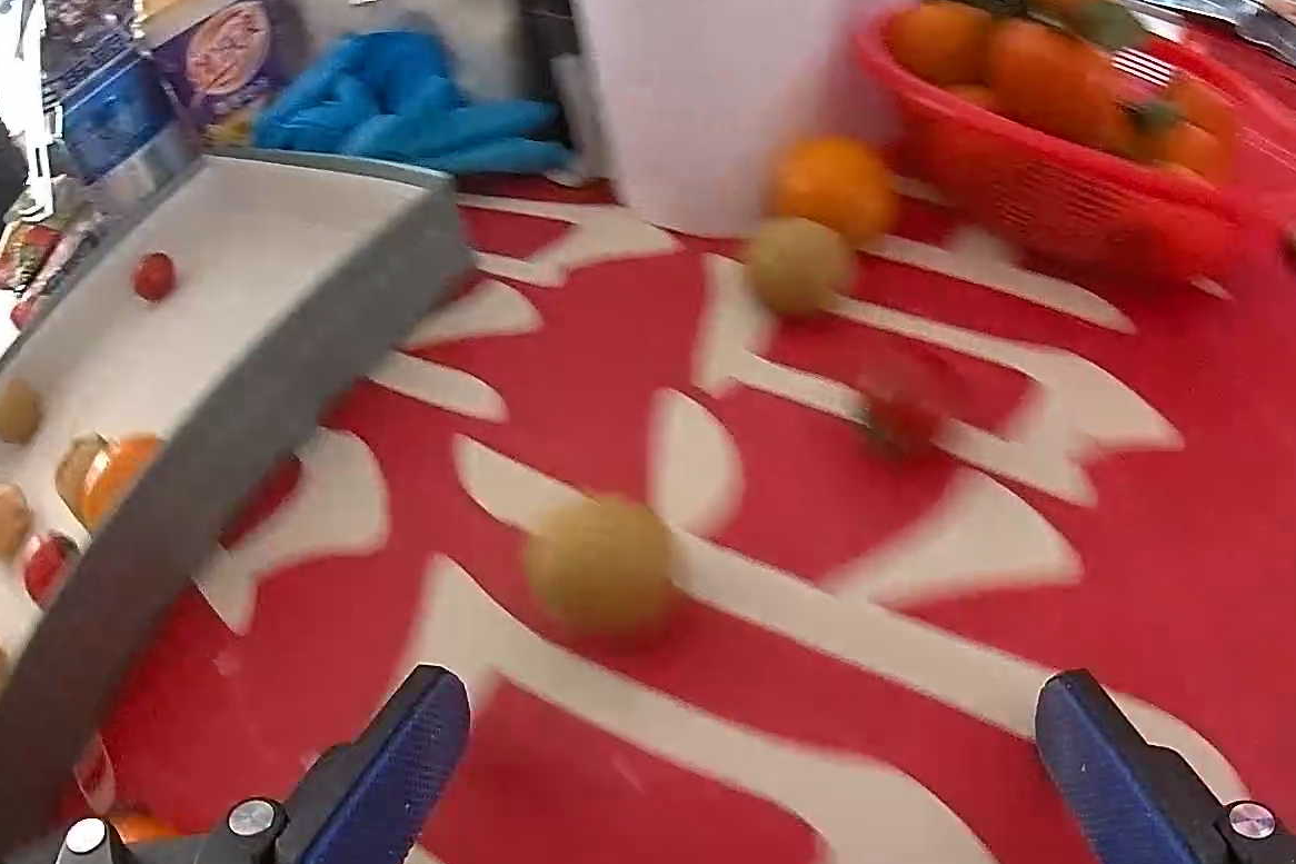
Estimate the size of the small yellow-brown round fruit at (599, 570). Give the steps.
Physical size ≈ 2.4 cm
Endpoints: (596, 497), (603, 636)
Apparent size = √((603 − 596)² + (636 − 497)²) = 139 px
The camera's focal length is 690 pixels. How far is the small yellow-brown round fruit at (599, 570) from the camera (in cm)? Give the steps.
Distance = focal length × physical size / apparent size = 690 × 2.4 / 139 = 11.9 cm
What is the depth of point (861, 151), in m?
0.17
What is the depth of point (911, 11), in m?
0.18
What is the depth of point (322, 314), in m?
0.15
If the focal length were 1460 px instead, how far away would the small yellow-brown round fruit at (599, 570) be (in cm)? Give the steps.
Distance = focal length × physical size / apparent size = 1460 × 2.4 / 139 = 25.2 cm
